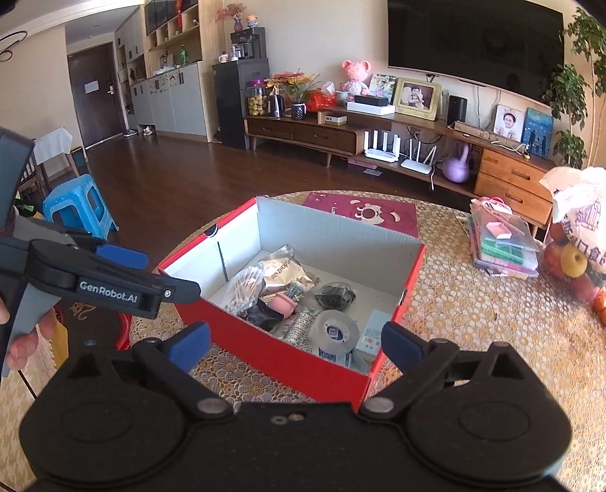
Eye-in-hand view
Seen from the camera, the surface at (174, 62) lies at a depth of 297 centimetres.
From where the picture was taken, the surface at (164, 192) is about 198 centimetres away.
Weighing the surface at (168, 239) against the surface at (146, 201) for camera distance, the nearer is the surface at (168, 239).
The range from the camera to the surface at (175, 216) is 167 centimetres.
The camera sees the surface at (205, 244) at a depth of 39 centimetres.
